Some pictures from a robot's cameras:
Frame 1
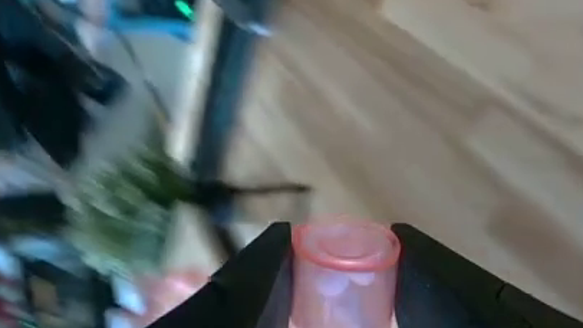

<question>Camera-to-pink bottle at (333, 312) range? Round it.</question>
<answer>4 inches.</answer>
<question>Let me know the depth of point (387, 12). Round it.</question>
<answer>16 inches.</answer>
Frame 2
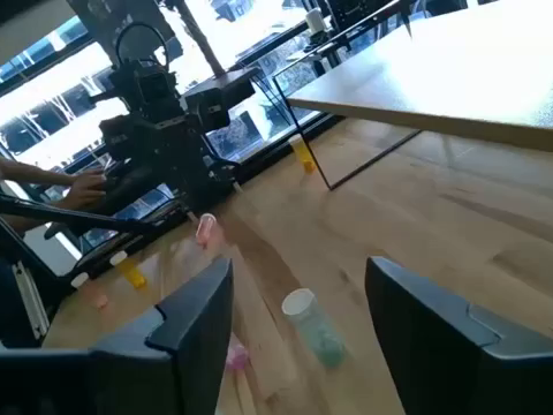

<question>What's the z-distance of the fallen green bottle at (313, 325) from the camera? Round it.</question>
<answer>11 inches.</answer>
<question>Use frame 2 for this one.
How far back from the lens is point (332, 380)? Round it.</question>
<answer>11 inches.</answer>
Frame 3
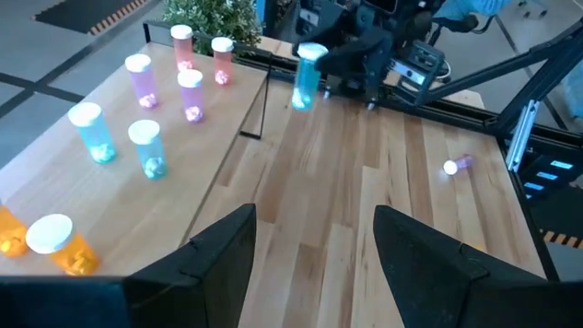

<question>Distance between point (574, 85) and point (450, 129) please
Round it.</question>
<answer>113 inches.</answer>
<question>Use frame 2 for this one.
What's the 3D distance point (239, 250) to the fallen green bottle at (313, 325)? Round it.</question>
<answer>10 inches.</answer>
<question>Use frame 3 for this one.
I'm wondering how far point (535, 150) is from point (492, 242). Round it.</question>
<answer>14 inches.</answer>
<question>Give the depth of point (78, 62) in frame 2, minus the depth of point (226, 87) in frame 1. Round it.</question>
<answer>100 inches.</answer>
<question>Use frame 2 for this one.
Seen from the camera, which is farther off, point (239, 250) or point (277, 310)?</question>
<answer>Point (239, 250).</answer>
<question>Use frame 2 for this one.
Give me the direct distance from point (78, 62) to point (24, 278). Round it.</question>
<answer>124 inches.</answer>
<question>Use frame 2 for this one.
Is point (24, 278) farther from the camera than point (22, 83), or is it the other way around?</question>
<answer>Point (22, 83).</answer>
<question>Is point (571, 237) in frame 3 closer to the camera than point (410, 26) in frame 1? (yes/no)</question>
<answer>No.</answer>
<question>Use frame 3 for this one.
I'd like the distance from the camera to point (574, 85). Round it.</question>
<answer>101 inches.</answer>
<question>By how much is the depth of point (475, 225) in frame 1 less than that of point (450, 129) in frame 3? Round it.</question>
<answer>14 inches.</answer>
